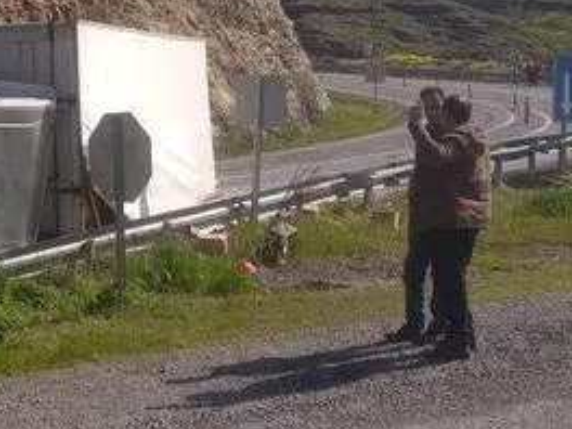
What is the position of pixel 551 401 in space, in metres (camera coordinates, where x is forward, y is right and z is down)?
(8.87, 1.45, 1.03)

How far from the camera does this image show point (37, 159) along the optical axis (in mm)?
13197

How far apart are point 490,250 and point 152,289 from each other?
5.17 meters

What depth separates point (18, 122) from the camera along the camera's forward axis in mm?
12807

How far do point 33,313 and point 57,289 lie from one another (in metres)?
0.65

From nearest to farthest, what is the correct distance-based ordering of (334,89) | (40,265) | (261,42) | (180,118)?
(40,265), (180,118), (261,42), (334,89)

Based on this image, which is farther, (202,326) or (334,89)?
(334,89)

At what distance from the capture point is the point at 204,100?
16.6 m

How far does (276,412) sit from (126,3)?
32483 mm

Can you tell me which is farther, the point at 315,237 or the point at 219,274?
the point at 315,237

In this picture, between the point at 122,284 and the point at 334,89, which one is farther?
the point at 334,89

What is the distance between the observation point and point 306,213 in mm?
17726

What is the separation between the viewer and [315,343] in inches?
426

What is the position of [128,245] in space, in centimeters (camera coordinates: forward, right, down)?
(1396, -140, 28)

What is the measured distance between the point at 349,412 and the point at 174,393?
1.13 meters

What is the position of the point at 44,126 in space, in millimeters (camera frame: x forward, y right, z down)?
(13234, -2060, -749)

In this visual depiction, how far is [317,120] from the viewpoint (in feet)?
151

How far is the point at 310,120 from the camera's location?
149 feet

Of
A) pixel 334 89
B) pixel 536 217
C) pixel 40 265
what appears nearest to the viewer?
pixel 40 265

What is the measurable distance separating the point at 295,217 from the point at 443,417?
8788mm

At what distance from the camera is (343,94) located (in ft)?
196

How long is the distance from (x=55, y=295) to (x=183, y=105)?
14.4 feet

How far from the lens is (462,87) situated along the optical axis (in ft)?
223
